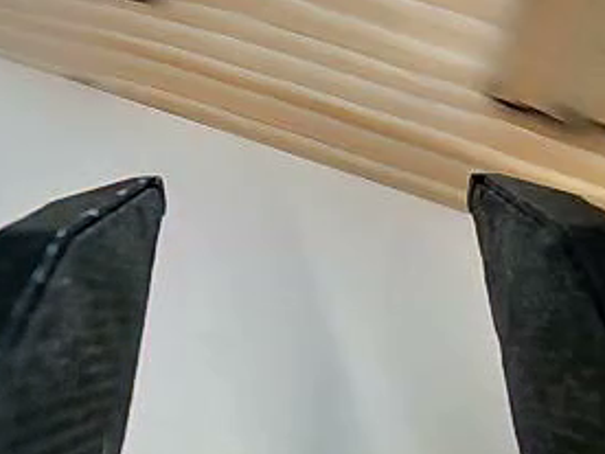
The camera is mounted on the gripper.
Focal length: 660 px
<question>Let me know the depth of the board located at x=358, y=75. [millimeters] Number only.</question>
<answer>180</answer>
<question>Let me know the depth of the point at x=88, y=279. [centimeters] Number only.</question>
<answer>7.5</answer>
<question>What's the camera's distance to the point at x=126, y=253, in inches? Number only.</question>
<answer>3.4</answer>
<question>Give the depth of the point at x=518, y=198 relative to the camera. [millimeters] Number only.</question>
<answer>85</answer>
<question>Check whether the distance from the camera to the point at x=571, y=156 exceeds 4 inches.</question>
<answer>yes</answer>
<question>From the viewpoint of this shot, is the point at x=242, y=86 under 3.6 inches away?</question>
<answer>no</answer>
